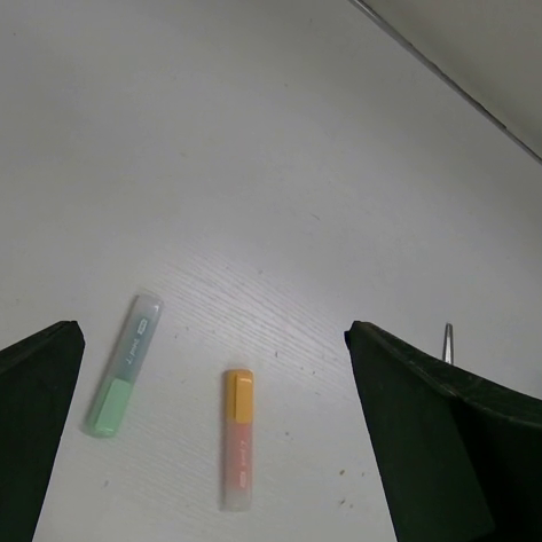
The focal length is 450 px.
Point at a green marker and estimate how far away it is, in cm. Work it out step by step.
Position in the image: (123, 369)
Edge pixels: (97, 436), (153, 296)
Size in pixels = sqrt((153 - 97)**2 + (436 - 296)**2) = 151 px
Actual size ~ 11.8 cm
Depth = focal length * actual size / size in pixels = 450 * 11.8 / 151 = 35.2 cm
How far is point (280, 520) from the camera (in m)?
0.398
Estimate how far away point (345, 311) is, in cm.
45.8
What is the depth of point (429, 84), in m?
0.560
